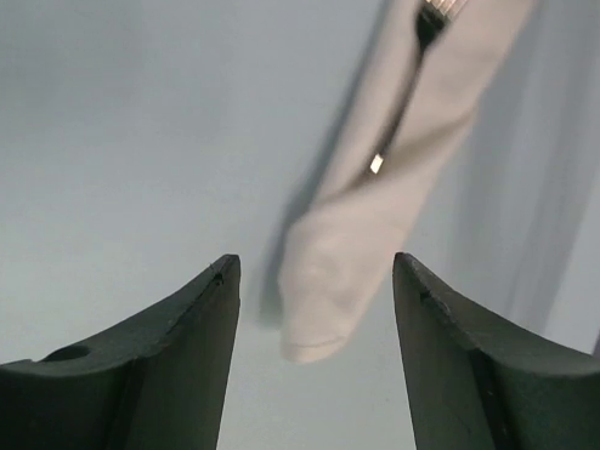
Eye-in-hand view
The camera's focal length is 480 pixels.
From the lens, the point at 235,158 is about 24 centimeters away.
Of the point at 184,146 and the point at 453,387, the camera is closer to the point at 453,387.
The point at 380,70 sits 27 centimeters from the camera.
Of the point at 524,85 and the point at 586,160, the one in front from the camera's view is the point at 524,85.
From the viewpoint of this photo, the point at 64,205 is 20 centimeters away.
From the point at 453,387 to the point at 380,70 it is 22 centimeters.
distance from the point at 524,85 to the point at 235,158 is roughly 26 centimeters
